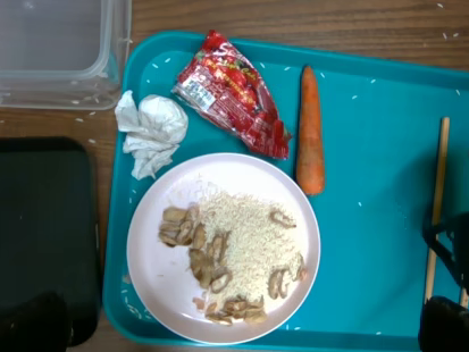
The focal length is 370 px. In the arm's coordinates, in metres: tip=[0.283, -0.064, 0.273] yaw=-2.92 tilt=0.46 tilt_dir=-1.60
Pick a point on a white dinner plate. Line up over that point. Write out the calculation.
White dinner plate: at (236, 174)
Where the gripper would land: (211, 212)
Gap right in the image ≈ 0.025 m
Gap up in the image ≈ 0.038 m
Image right, in the arm's axes = (cos(yaw), sin(yaw)) = (cos(-2.92), sin(-2.92)) = (-0.976, -0.220)
Image up, in the arm's axes = (-sin(yaw), cos(yaw)) = (0.220, -0.976)
Move = gap right × image right + gap up × image up = 0.025 × (-0.976, -0.220) + 0.038 × (0.220, -0.976) = (-0.016, -0.043) m
Goal = tip + move = (0.283, -0.064) + (-0.016, -0.043) = (0.267, -0.107) m
Distance to move = √((-0.016)² + (-0.043)²) = 0.046 m
Already lined up (within 0.02 m)? 0.046 ≥ 0.02, so no
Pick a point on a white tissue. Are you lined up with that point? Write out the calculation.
White tissue: at (152, 126)
Where the gripper would land: (211, 212)
Gap right in the image ≈ -0.054 m
Gap up in the image ≈ 0.080 m
Image right, in the arm's axes = (cos(yaw), sin(yaw)) = (cos(-2.92), sin(-2.92)) = (-0.976, -0.220)
Image up, in the arm's axes = (-sin(yaw), cos(yaw)) = (0.220, -0.976)
Move = gap right × image right + gap up × image up = -0.054 × (-0.976, -0.220) + 0.080 × (0.220, -0.976) = (0.070, -0.066) m
Goal = tip + move = (0.283, -0.064) + (0.070, -0.066) = (0.353, -0.130) m
Distance to move = √(0.070² + (-0.066)²) = 0.096 m
Lined up (within 0.02 m)? 0.096 ≥ 0.02, so no
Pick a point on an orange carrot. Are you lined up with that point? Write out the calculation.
Orange carrot: at (309, 164)
Where the gripper would land: (211, 212)
Gap right in the image ≈ 0.093 m
Gap up in the image ≈ 0.049 m
Image right, in the arm's axes = (cos(yaw), sin(yaw)) = (cos(-2.92), sin(-2.92)) = (-0.976, -0.220)
Image up, in the arm's axes = (-sin(yaw), cos(yaw)) = (0.220, -0.976)
Move = gap right × image right + gap up × image up = 0.093 × (-0.976, -0.220) + 0.049 × (0.220, -0.976) = (-0.080, -0.068) m
Goal = tip + move = (0.283, -0.064) + (-0.080, -0.068) = (0.203, -0.132) m
Distance to move = √((-0.080)² + (-0.068)²) = 0.105 m
Lined up (within 0.02 m)? 0.105 ≥ 0.02, so no
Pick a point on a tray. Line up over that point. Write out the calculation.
Tray: at (387, 99)
Where the gripper would land: (211, 212)
Gap right in the image ≈ 0.185 m
Gap up in the image ≈ 0.120 m
Image right, in the arm's axes = (cos(yaw), sin(yaw)) = (cos(-2.92), sin(-2.92)) = (-0.976, -0.220)
Image up, in the arm's axes = (-sin(yaw), cos(yaw)) = (0.220, -0.976)
Move = gap right × image right + gap up × image up = 0.185 × (-0.976, -0.220) + 0.120 × (0.220, -0.976) = (-0.154, -0.158) m
Goal = tip + move = (0.283, -0.064) + (-0.154, -0.158) = (0.129, -0.222) m
Distance to move = √((-0.154)² + (-0.158)²) = 0.221 m
Already lined up (within 0.02 m)? 0.221 ≥ 0.02, so no
